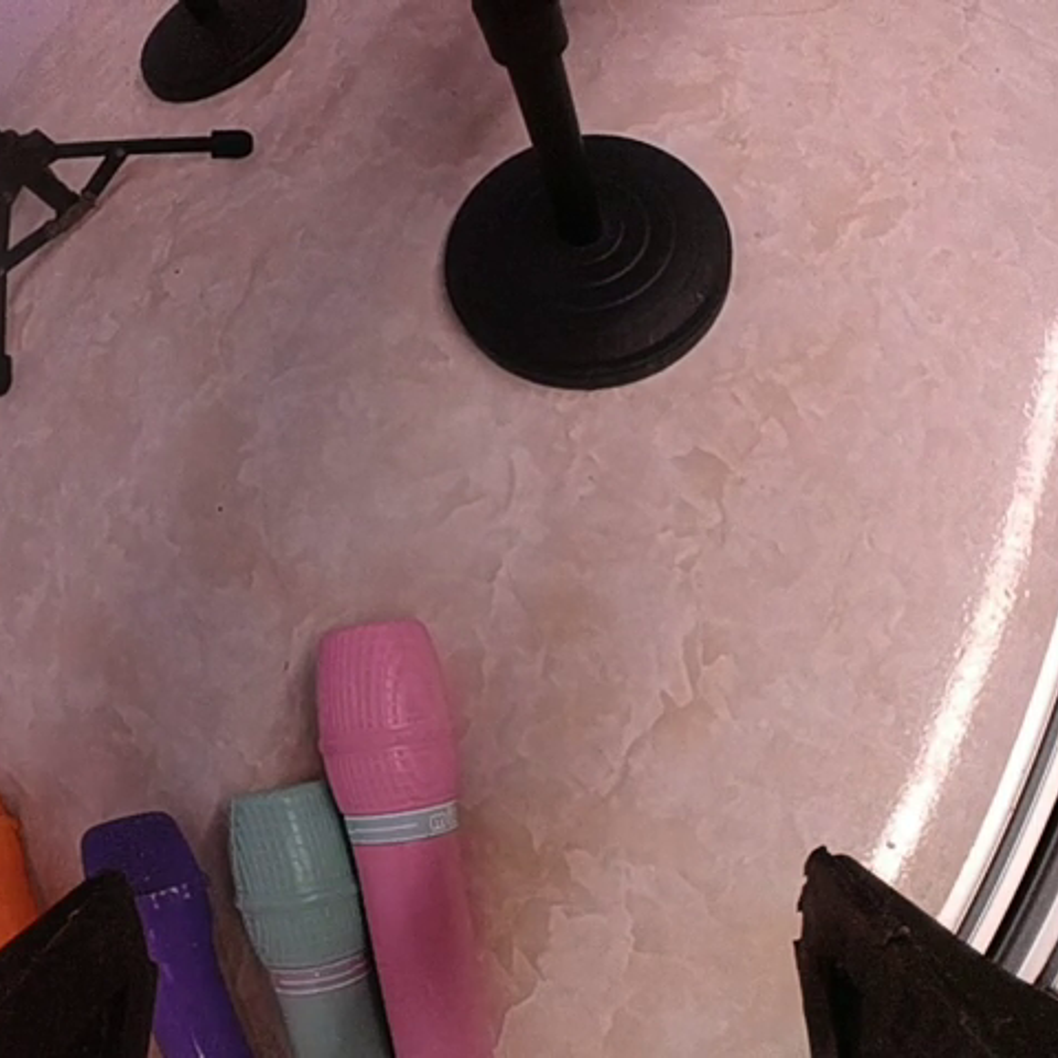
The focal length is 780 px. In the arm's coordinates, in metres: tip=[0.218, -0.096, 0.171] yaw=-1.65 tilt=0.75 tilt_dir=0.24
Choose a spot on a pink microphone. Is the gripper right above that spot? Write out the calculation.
Pink microphone: at (384, 726)
Spot straight below the gripper: (610, 796)
Gap right in the picture ≈ -0.062 m
Gap up in the picture ≈ 0.026 m
Picture right, in the arm's axes = (cos(yaw), sin(yaw)) = (cos(-1.65), sin(-1.65)) = (-0.079, -0.997)
Picture up, in the arm's axes = (-sin(yaw), cos(yaw)) = (0.997, -0.079)
Move = gap right × picture right + gap up × picture up = -0.062 × (-0.079, -0.997) + 0.026 × (0.997, -0.079) = (0.031, 0.060) m
Target = tip + move = (0.218, -0.096) + (0.031, 0.060) = (0.249, -0.036) m
Distance to move = √(0.031² + 0.060²) = 0.068 m
Lined up (within 0.02 m)? 0.068 ≥ 0.02, so no
